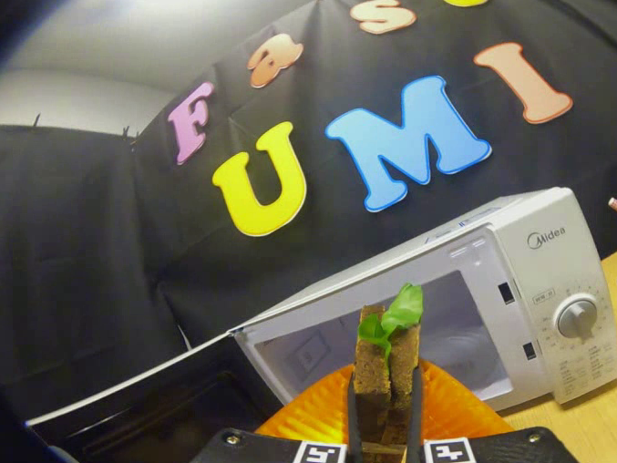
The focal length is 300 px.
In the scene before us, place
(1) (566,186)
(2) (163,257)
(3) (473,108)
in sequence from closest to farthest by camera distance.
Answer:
(1) (566,186)
(3) (473,108)
(2) (163,257)

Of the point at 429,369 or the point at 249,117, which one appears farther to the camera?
the point at 249,117

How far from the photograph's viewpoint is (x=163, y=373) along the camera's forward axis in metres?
0.230

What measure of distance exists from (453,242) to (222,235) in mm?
804

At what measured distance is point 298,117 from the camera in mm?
791

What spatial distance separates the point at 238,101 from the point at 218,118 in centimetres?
9.9

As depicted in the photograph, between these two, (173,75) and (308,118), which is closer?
(308,118)

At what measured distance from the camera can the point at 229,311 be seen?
925 mm

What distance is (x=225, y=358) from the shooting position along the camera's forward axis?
12.00 inches

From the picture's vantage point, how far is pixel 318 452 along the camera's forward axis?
0.194 ft

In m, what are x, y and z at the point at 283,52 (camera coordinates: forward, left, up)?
(0.833, 0.130, 0.681)

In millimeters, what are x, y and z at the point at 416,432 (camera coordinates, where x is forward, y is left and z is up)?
(67, -28, -70)

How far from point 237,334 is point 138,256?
0.907 meters

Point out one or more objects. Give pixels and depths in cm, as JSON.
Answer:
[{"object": "round dial", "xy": [577, 317], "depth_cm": 15.1}, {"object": "orange plate", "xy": [313, 413], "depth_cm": 8.8}]

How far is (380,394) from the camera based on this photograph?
0.323ft

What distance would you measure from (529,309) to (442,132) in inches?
21.91

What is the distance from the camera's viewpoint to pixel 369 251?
70.1cm

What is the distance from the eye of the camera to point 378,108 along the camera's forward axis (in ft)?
2.215
